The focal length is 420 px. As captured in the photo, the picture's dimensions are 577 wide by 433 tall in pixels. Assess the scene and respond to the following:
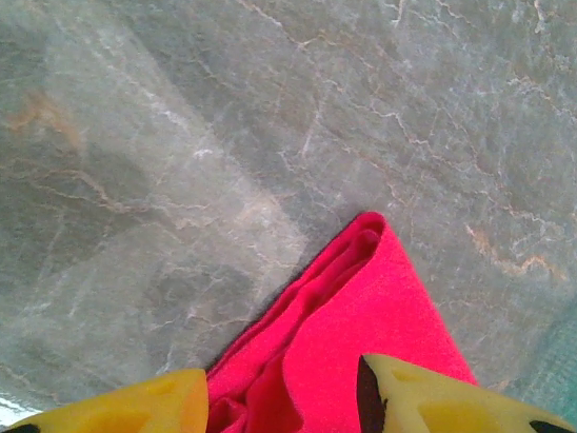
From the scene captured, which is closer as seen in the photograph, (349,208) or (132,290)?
(132,290)

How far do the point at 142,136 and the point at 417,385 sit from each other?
9.9cm

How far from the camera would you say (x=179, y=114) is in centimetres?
12.8

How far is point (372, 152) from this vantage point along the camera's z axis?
0.181 m

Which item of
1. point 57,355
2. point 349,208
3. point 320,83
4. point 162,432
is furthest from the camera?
point 349,208

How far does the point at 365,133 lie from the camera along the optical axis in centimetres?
17.6

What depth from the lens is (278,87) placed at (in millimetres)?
146

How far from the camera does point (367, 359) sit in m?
0.088

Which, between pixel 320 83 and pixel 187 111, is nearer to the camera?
pixel 187 111

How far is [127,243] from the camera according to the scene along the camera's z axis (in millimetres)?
130

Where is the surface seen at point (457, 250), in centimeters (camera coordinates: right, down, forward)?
(9.9, 2.0, 24.4)

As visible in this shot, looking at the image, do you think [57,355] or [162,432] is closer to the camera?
[162,432]

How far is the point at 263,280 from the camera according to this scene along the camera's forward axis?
16.6 centimetres

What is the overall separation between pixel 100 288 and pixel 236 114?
0.071 m

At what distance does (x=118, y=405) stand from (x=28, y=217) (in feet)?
0.222

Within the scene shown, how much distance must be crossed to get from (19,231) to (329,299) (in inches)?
4.56

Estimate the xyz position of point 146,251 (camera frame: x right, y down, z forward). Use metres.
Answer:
(-0.046, 0.011, 0.134)

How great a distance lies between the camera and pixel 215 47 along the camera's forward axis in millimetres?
129

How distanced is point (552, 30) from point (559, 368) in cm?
34.1

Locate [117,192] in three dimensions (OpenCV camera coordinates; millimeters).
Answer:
(-52, -7, 123)

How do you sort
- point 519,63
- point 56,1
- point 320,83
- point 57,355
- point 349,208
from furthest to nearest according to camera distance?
1. point 519,63
2. point 349,208
3. point 320,83
4. point 57,355
5. point 56,1

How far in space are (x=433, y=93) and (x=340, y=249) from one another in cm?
8.4

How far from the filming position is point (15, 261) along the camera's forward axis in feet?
0.369
